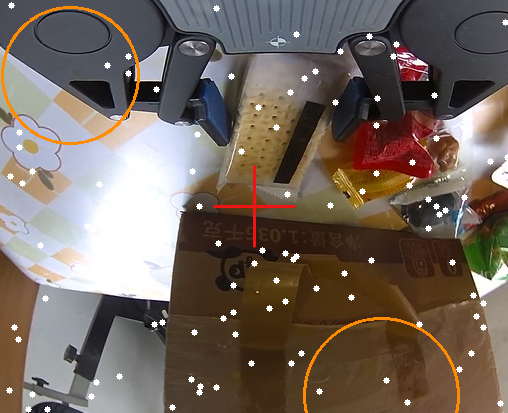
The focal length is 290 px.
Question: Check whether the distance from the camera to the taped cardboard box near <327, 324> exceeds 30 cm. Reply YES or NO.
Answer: NO

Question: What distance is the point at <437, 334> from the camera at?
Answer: Around 20.2 cm.

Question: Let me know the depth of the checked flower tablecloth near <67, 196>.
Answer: Close to 22.7 cm.

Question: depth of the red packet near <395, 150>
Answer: Somewhere near 16.5 cm.

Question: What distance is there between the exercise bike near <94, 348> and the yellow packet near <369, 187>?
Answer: The distance is about 92.6 cm.

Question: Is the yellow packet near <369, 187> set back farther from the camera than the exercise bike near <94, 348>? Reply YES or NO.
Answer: NO

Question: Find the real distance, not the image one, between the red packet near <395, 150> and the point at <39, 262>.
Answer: It comes to 44.7 cm.

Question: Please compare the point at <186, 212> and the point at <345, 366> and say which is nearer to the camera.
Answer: The point at <345, 366>, it seems.

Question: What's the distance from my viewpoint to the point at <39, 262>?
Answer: The point at <39, 262> sits about 34.3 cm away.

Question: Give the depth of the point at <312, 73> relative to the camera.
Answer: Estimated at 11.3 cm.

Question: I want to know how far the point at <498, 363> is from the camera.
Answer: Approximately 74.1 cm.

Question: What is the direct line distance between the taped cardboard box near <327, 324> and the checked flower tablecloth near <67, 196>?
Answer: About 23.8 cm, straight-line.

